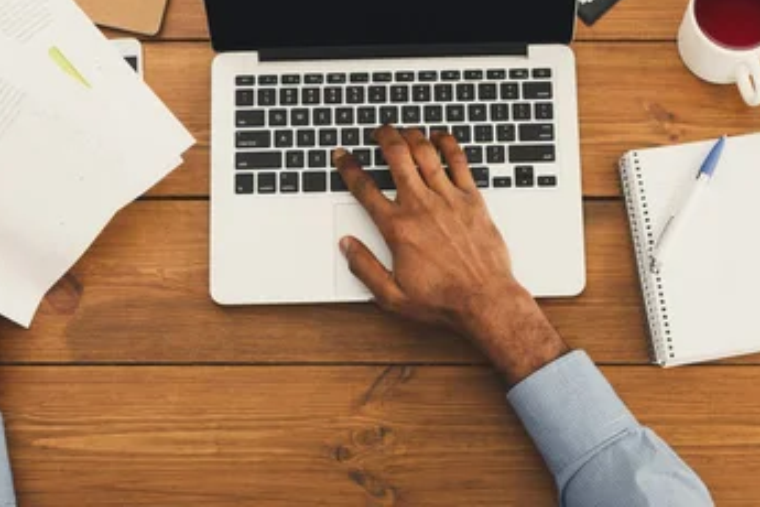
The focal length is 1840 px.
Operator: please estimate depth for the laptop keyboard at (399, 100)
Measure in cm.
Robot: 160.1 cm
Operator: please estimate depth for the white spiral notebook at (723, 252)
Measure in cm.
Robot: 156.7 cm
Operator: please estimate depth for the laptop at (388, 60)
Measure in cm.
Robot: 160.6 cm
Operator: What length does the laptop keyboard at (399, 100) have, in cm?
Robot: 27.5 cm
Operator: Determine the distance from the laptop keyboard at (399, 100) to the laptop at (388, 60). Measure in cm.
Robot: 3.6 cm
